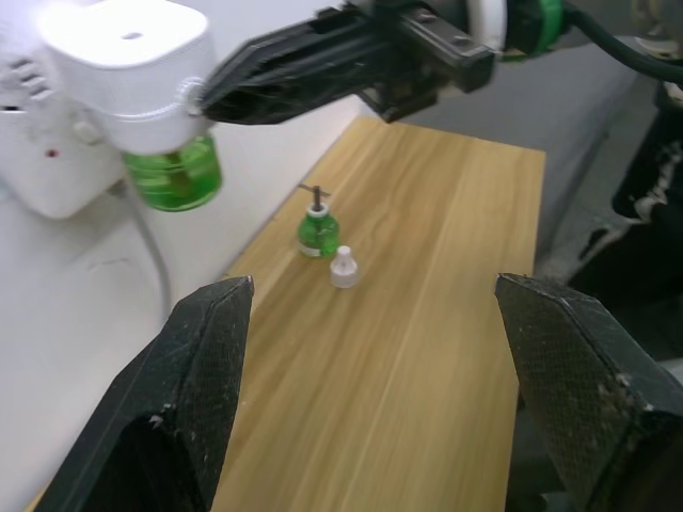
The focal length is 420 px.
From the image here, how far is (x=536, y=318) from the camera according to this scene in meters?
0.085

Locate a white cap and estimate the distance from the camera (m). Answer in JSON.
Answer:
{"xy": [344, 268], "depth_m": 0.412}

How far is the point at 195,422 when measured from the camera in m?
0.065

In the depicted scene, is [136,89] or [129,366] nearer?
[129,366]

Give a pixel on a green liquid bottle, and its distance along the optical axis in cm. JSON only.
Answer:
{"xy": [174, 170], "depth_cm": 20.0}

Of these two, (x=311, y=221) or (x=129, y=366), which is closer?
(x=129, y=366)

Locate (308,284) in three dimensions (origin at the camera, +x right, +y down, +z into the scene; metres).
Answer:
(-0.030, 0.032, 0.425)

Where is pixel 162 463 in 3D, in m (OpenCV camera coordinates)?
(-0.025, 0.031, 0.061)

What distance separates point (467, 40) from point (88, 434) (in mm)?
153

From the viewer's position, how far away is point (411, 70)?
0.178 m

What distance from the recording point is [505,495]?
28.3cm

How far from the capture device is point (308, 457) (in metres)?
0.302

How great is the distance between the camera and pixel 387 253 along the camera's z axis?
0.459 m

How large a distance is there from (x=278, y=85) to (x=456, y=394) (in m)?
0.276

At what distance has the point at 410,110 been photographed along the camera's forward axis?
0.194 metres

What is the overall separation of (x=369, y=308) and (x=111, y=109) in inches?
11.21

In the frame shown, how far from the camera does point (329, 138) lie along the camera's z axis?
61.2 cm

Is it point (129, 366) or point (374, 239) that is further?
point (374, 239)

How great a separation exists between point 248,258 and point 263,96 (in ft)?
0.994

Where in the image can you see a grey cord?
[149, 250]
